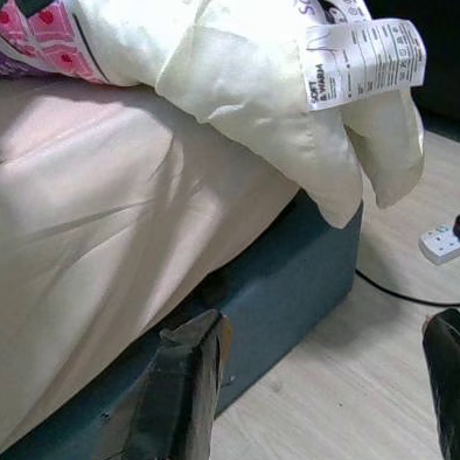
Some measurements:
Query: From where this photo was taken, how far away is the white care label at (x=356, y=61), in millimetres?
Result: 314mm
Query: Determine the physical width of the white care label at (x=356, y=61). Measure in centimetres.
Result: 4.9cm
